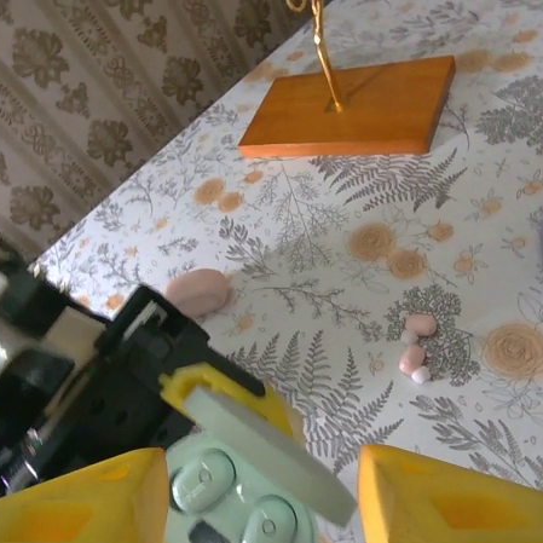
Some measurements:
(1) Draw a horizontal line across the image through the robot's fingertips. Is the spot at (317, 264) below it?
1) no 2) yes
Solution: 1)
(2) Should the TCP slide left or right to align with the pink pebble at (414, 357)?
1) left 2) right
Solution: 2)
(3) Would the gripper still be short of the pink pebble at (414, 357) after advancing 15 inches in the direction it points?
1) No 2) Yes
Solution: 1)
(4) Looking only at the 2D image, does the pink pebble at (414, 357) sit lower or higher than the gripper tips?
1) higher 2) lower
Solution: 1)
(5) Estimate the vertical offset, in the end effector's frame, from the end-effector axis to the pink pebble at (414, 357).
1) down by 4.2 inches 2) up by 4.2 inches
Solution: 1)
